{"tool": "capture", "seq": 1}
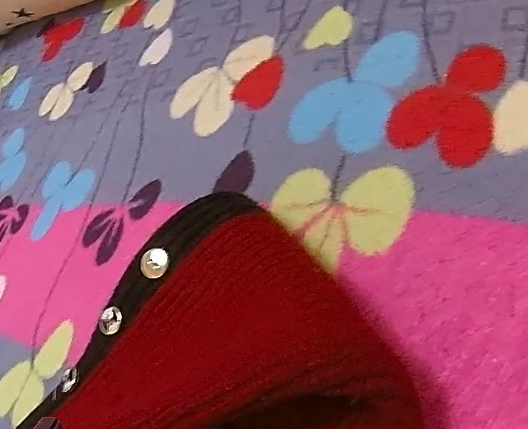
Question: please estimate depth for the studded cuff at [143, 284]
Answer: About 21.5 centimetres.

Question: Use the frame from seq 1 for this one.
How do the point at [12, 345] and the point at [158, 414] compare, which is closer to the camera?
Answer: The point at [158, 414].

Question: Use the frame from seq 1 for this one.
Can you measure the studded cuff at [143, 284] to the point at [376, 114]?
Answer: About 13.2 centimetres.

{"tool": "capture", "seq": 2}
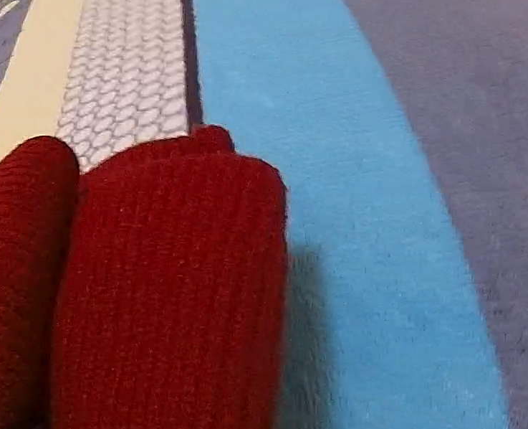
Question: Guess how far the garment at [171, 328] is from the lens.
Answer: About 12.6 centimetres.

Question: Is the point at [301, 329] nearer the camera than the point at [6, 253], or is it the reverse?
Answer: The point at [6, 253].

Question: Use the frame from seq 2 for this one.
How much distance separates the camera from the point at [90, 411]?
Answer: About 11.9 centimetres.

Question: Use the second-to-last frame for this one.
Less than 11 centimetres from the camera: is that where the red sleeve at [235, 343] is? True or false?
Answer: False.

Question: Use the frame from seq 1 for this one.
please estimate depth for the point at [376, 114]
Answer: About 24.8 centimetres.

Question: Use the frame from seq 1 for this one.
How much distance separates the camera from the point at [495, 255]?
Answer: About 18.4 centimetres.

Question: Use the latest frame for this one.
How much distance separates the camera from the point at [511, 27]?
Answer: About 24.1 centimetres.

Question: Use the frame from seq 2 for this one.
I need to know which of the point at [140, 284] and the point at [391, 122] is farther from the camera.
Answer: The point at [391, 122].

